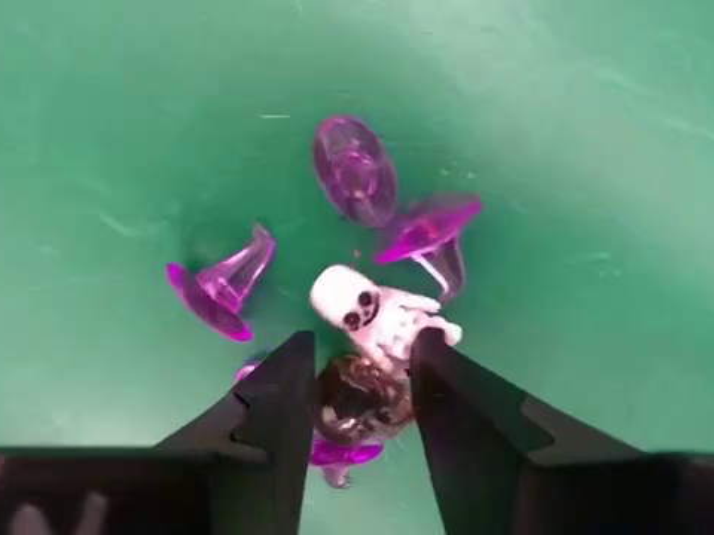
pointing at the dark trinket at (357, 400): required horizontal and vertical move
0.3 centimeters to the left and 0.5 centimeters down.
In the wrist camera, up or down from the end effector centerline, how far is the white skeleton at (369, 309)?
1.4 centimeters up.
